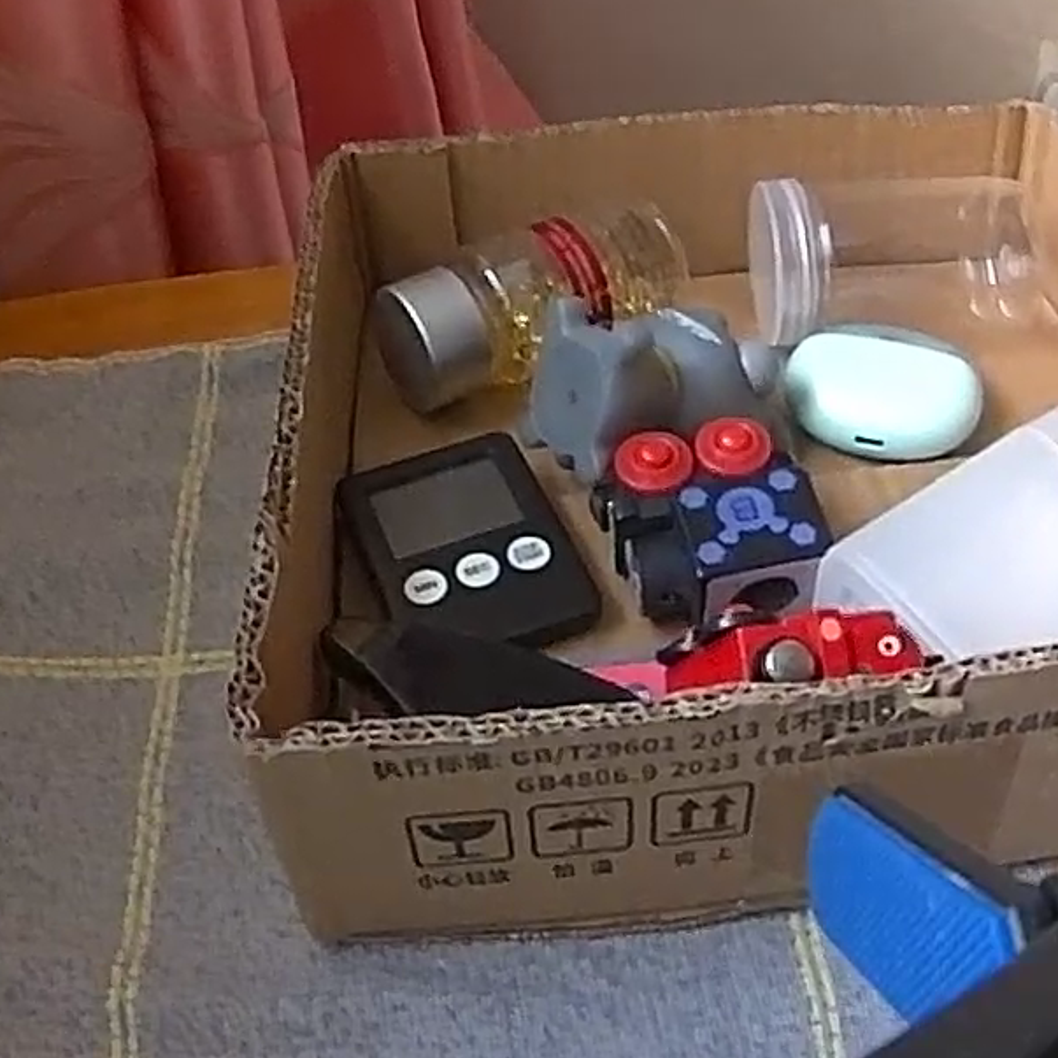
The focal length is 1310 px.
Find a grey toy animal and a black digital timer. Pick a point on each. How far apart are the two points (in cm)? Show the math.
Grey toy animal: at (623, 371), depth ≈ 32.9 cm
Black digital timer: at (469, 541), depth ≈ 34.0 cm
Difference across the image ≈ 5.8 cm
Depth difference = 34.0 − 32.9 = 1.1 cm
Distance = √(difference across the image² + depth difference²) = √(5.8² + 1.1²) = 5.9 cm
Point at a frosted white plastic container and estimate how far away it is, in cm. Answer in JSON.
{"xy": [1018, 546], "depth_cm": 27.6}
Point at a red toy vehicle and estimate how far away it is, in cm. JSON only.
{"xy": [807, 651], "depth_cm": 24.3}
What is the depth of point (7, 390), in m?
0.454
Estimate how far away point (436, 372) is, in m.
0.376
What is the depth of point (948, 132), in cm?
41.1
